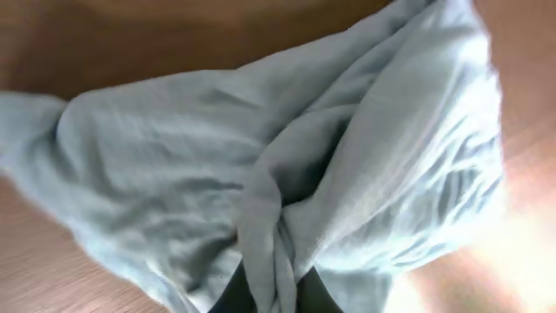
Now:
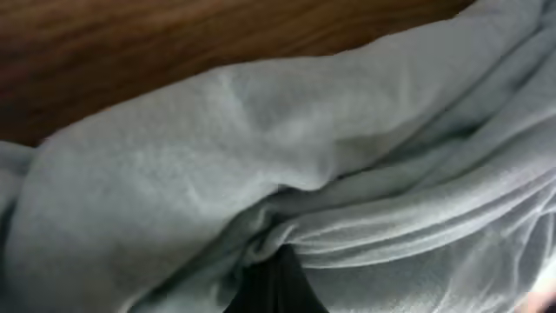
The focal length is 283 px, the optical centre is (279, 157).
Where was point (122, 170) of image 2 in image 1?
out of view
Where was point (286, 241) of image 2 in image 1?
moved
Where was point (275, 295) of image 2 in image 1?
on the gripper
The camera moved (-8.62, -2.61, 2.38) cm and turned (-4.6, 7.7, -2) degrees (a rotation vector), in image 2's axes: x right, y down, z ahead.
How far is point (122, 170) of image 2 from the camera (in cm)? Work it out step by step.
Same point in image 1: out of view, so can't triangulate
Estimated depth: about 6.0 cm
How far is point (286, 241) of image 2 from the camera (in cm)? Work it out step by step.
Same point in image 1: it moved, so can't triangulate
Estimated depth: about 8.2 cm
